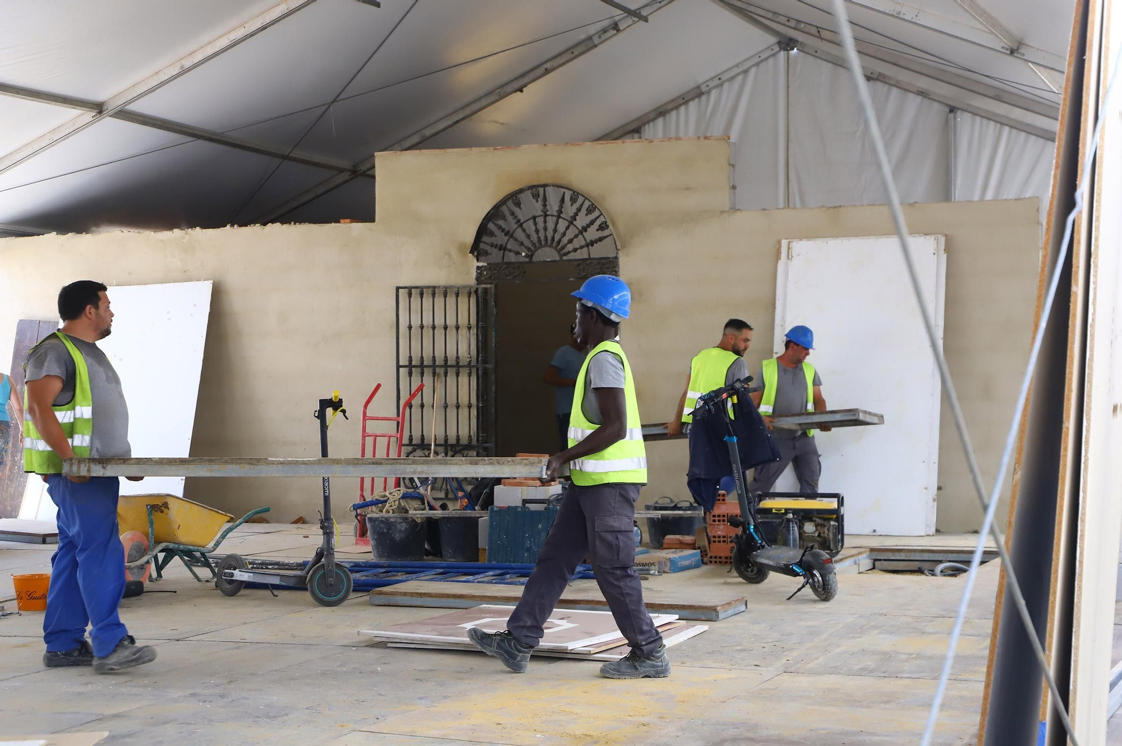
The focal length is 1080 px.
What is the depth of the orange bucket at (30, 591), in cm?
610.2
